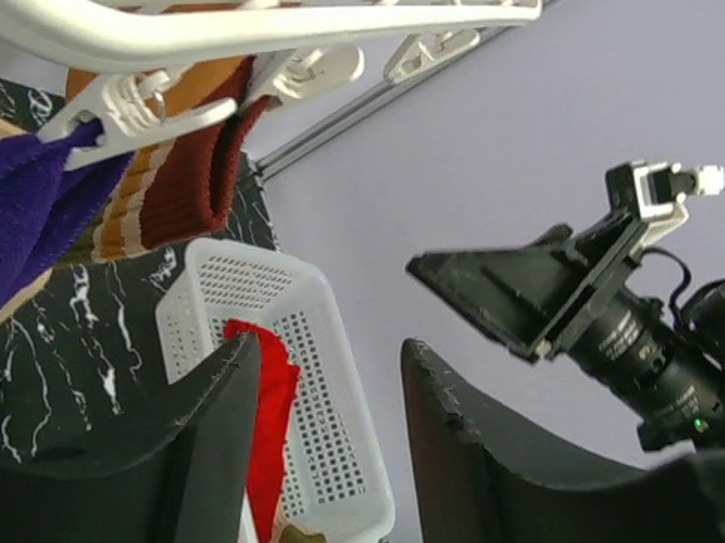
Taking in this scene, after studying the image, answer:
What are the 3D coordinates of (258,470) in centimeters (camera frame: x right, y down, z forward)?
(-11.7, 22.4, 64.6)

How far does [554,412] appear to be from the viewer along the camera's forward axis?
2.676 ft

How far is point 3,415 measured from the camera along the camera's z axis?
1.522 feet

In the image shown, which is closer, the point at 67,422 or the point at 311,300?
the point at 67,422

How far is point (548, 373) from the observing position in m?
0.82

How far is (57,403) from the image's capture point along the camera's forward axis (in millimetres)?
507

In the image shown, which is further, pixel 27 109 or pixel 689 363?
pixel 27 109

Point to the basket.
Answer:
[351, 463]

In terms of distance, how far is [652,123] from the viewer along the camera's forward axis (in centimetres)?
76.3

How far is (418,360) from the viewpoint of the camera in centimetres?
12.7

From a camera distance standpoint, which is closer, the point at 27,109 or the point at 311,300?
the point at 27,109

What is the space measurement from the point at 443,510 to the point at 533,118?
32.09 inches

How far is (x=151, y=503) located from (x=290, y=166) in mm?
981

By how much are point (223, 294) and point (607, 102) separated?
56.6 centimetres

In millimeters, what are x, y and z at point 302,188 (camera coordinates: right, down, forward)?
(-106, -143, 1007)

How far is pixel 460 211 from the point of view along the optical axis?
34.67 inches

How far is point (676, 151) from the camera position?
75.1 centimetres

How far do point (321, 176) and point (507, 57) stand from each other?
347mm
